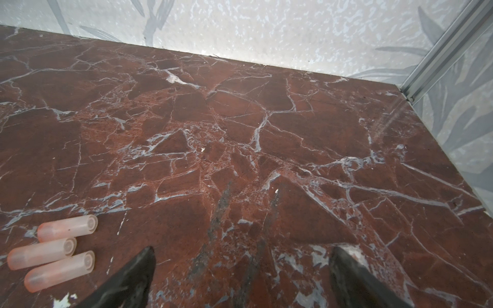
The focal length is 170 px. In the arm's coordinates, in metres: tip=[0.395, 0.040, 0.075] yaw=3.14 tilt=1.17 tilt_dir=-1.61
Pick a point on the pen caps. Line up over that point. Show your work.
Pen caps: at (42, 253)
Where the gripper would land: (232, 275)
Offset right in the picture ≈ -0.150 m
Offset up in the picture ≈ 0.013 m
Picture right, in the arm's axes = (cos(yaw), sin(yaw)) = (cos(3.14), sin(3.14)) = (-1.000, 0.002)
Picture up, in the arm's axes = (-sin(yaw), cos(yaw)) = (-0.002, -1.000)
Move = offset right × picture right + offset up × picture up = -0.150 × (-1.000, 0.002) + 0.013 × (-0.002, -1.000) = (0.150, -0.013) m
Target = tip + move = (0.395, 0.040) + (0.150, -0.013) = (0.545, 0.027) m
Length of the move = √(0.150² + (-0.013)²) = 0.151 m
Already lined up (within 0.02 m)? 0.151 ≥ 0.02, so no
